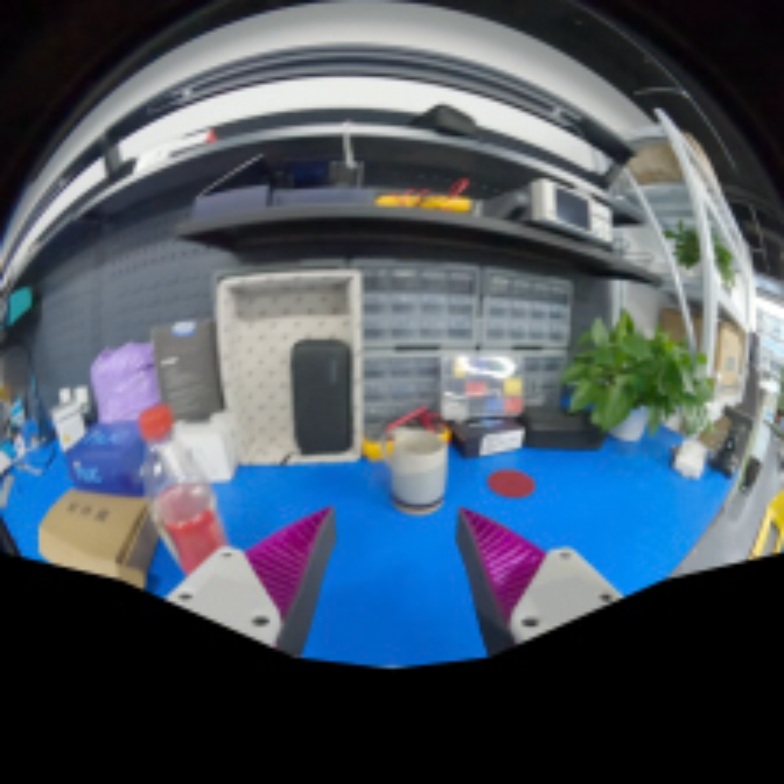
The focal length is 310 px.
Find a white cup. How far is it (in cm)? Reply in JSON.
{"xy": [421, 470], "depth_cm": 40.4}
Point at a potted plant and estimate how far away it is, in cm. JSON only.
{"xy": [642, 376], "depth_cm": 50.3}
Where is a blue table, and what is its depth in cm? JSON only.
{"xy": [386, 603], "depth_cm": 27.1}
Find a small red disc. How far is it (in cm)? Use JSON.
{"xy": [512, 481], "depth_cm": 50.1}
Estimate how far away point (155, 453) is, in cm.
17.2
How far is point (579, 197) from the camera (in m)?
0.421
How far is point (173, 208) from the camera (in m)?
0.547
